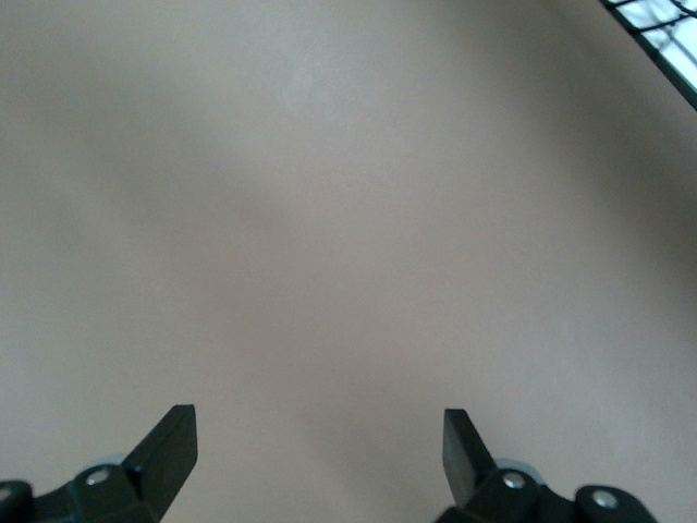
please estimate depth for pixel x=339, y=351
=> 430 millimetres
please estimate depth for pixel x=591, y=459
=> 409 millimetres
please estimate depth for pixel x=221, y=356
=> 444 millimetres
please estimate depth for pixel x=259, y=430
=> 444 millimetres
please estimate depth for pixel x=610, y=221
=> 394 millimetres
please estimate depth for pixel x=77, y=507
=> 96 millimetres
